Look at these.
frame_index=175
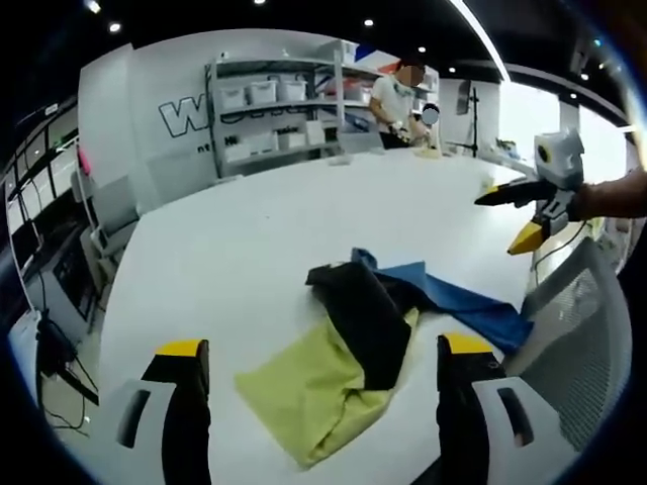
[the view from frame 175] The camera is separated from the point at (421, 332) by 9.6 in.
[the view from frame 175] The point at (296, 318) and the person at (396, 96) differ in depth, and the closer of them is the point at (296, 318).
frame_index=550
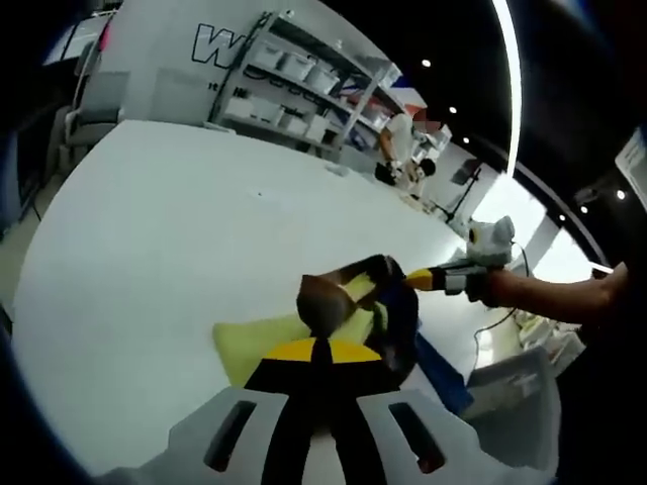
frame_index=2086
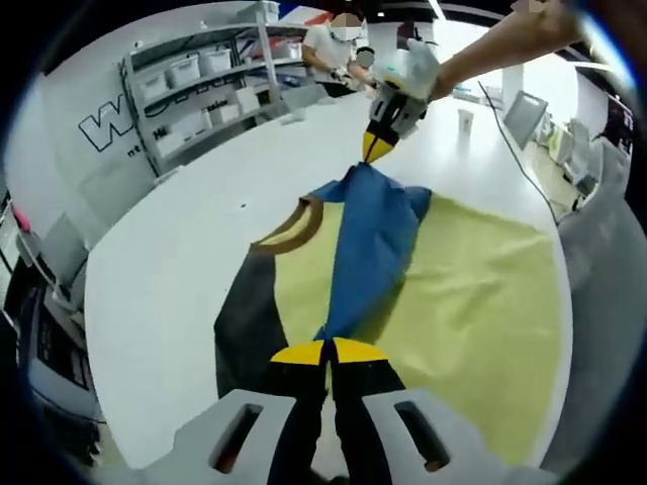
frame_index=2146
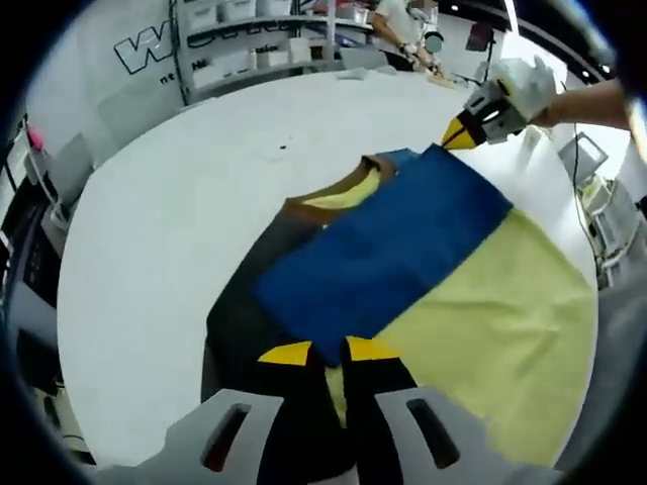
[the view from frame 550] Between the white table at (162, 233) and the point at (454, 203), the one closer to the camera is the white table at (162, 233).
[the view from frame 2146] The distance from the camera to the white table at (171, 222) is 8.0 in.
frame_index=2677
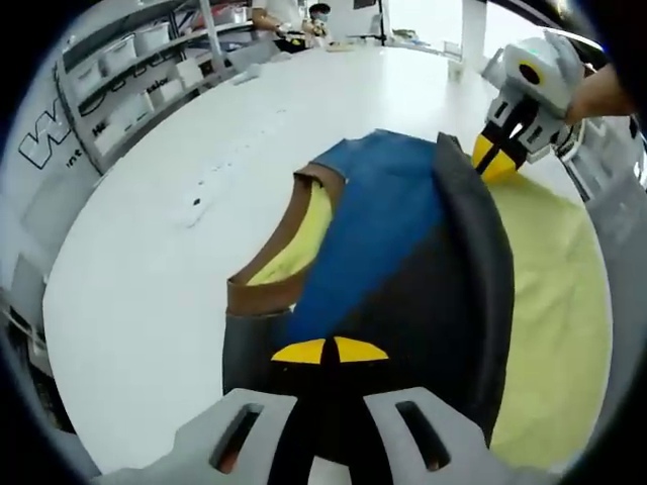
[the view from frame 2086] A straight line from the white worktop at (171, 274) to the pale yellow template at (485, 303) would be 17.6 in long.
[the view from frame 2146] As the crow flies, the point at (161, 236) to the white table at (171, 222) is 0.9 in.
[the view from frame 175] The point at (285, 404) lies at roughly 6.7 in from the camera.
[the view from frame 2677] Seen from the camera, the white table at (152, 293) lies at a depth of 5.9 in.
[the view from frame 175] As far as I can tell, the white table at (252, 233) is 19.5 in from the camera.
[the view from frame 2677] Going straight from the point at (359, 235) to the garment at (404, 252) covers 1.4 in.
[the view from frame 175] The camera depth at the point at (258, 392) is 7.2 in.
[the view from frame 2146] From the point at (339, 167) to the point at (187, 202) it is 7.8 in.
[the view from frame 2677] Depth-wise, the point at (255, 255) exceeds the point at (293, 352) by 3.0 in.
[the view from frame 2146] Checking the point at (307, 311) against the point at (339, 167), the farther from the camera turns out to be the point at (339, 167).
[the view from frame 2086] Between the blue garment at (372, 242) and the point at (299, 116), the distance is 35.2 in.
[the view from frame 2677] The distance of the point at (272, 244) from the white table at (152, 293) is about 5.2 in.
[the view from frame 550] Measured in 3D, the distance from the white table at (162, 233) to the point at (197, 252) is 2.7 in.
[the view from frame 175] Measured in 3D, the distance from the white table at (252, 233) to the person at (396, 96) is 70.4 in.
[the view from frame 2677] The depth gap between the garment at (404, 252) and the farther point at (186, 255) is 1.0 in.
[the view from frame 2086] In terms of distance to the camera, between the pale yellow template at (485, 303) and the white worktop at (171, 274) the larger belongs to the white worktop.
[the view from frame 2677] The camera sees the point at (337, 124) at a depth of 10.6 in.
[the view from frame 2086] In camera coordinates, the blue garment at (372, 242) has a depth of 8.8 in.
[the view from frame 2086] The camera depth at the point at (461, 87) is 89.8 in.
